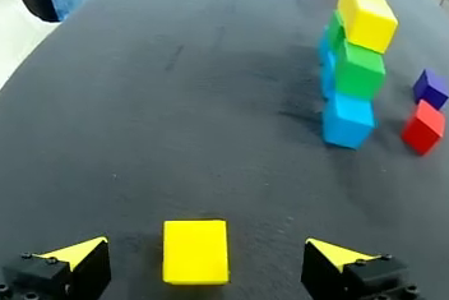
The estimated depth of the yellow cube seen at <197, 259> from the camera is 0.117 m.
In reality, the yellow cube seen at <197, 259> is 0.029 m wide.
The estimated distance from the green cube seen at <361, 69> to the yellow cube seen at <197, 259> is 0.154 m.
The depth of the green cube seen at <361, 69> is 0.153 m.
